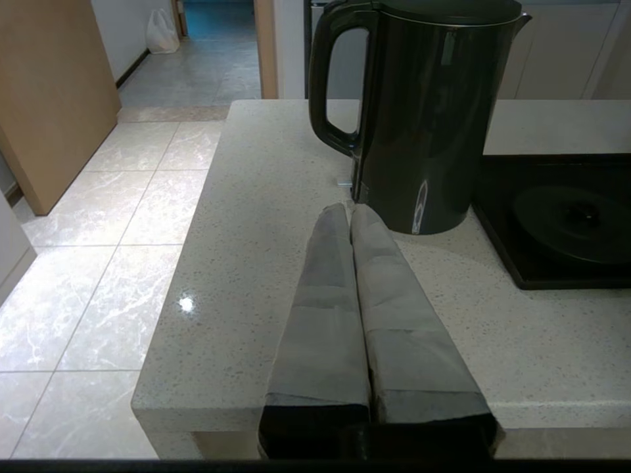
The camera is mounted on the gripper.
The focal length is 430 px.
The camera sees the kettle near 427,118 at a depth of 15.7in.
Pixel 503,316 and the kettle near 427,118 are 7.7in apart.
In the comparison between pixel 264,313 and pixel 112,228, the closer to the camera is pixel 264,313.
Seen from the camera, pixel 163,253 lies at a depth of 69.7in.
